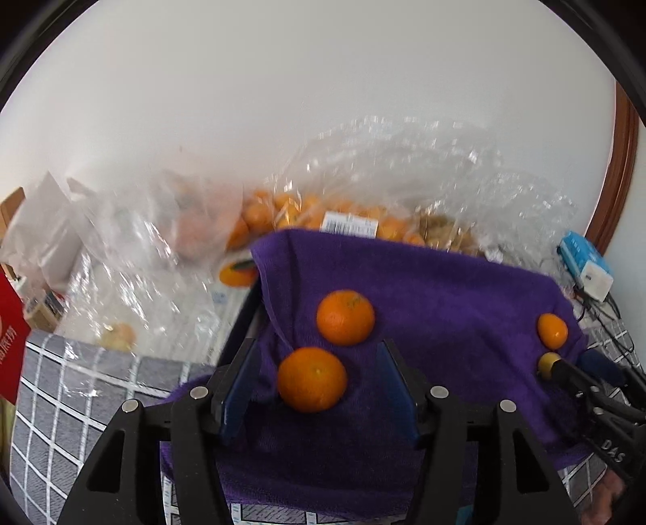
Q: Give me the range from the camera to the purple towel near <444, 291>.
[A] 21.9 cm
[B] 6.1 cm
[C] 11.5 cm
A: [A] 21.9 cm
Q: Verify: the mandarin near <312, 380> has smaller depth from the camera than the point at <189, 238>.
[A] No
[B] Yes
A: [B] Yes
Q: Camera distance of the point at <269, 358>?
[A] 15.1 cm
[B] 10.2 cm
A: [A] 15.1 cm
